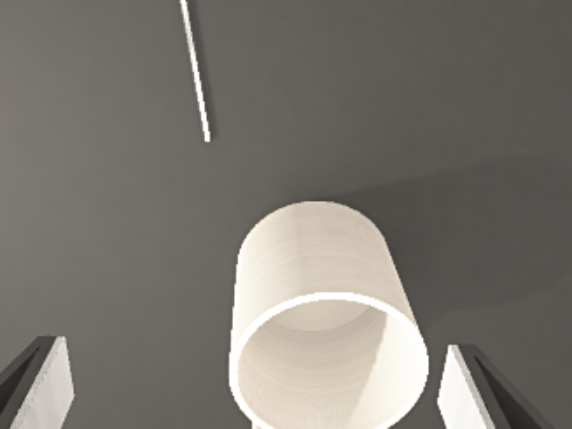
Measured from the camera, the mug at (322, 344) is 30.6 centimetres away.
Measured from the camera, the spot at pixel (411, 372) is 24.5 centimetres away.
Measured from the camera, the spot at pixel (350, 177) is 27.9 centimetres away.
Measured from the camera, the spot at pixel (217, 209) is 28.4 centimetres away.
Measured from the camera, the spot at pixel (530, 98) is 26.5 centimetres away.
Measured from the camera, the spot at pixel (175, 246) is 29.3 centimetres away.
